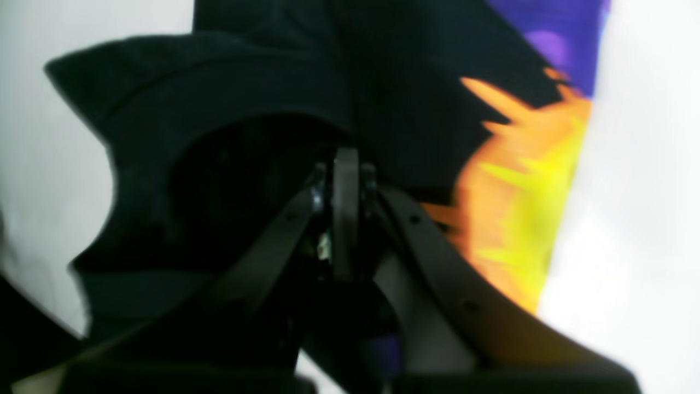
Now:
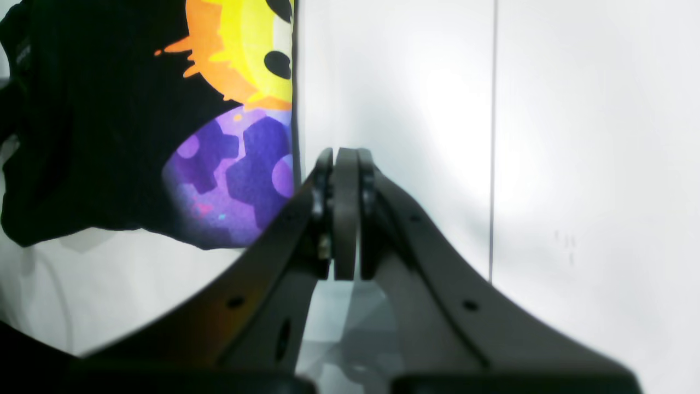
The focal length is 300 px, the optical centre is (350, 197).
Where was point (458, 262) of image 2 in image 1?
on the gripper
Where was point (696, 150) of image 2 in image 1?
out of view
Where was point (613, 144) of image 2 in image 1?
out of view
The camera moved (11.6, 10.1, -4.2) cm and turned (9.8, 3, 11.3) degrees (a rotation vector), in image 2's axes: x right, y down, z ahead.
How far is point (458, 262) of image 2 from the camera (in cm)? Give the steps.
In image 1: it moves with the camera, so can't triangulate
Depth by eye ≈ 7.0 cm
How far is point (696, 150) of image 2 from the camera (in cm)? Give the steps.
In image 1: out of view, so can't triangulate
Depth by eye ≈ 13.3 cm
